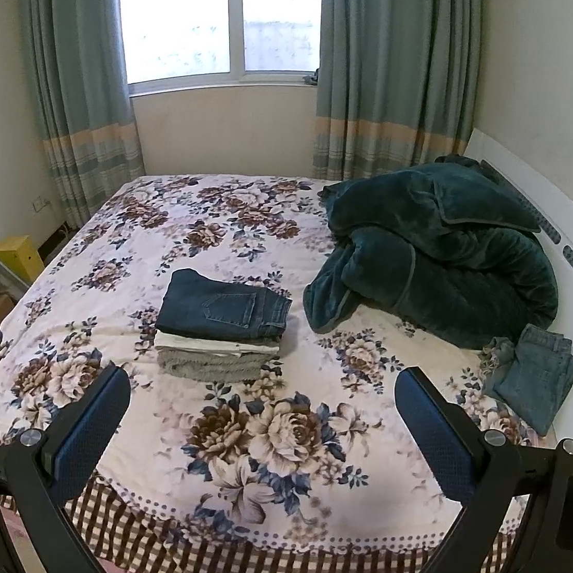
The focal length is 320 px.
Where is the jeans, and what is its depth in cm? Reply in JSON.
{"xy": [201, 307], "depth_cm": 78.1}
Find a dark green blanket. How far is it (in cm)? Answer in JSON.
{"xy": [440, 246], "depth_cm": 83.7}
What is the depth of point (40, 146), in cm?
185.8
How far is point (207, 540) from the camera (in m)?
0.47
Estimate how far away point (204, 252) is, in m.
1.19
